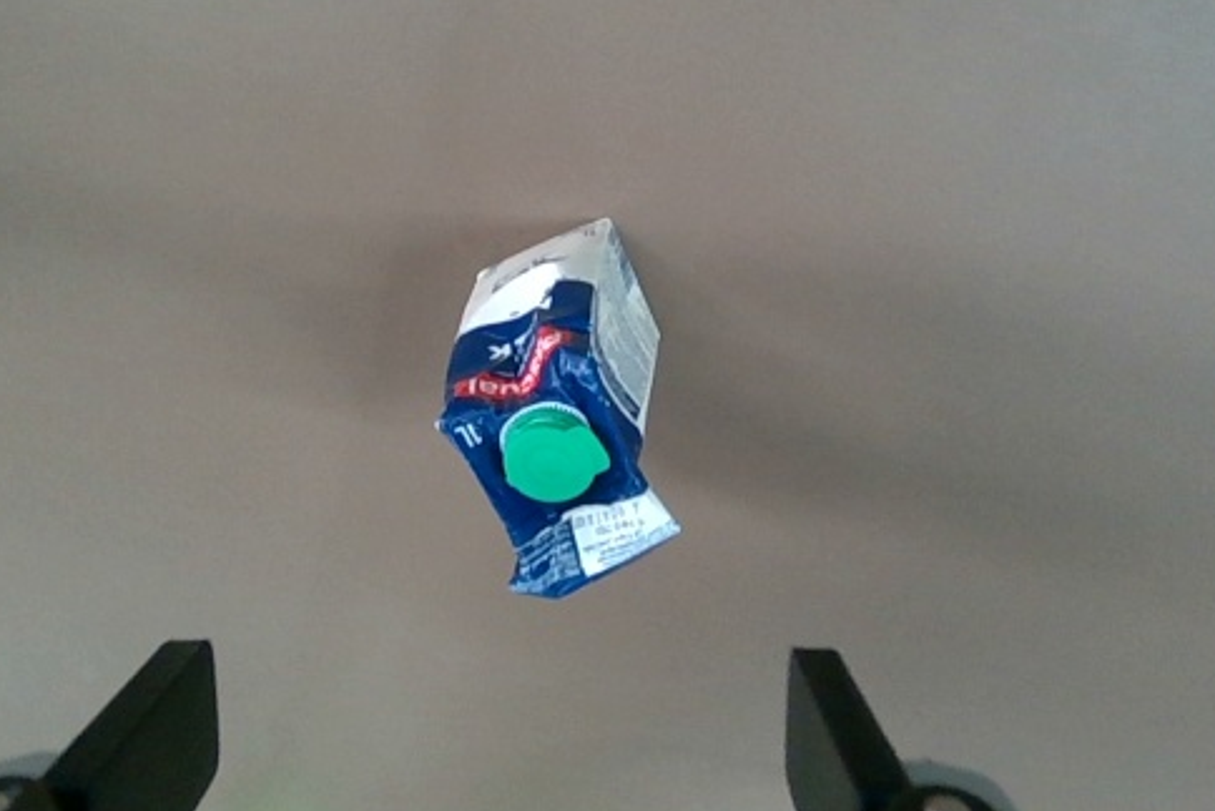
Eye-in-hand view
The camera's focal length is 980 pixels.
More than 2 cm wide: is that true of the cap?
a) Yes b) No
a
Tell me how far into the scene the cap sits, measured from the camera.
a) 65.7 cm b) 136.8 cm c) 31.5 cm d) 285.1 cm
c
